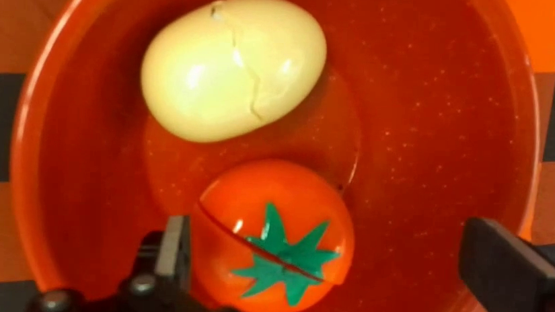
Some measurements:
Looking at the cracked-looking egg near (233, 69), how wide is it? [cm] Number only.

4.3

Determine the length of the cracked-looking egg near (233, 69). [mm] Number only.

64

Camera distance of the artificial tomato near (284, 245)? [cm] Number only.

16.8

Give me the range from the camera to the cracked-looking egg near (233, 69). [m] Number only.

0.155

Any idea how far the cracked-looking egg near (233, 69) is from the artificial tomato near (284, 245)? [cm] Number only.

6.1

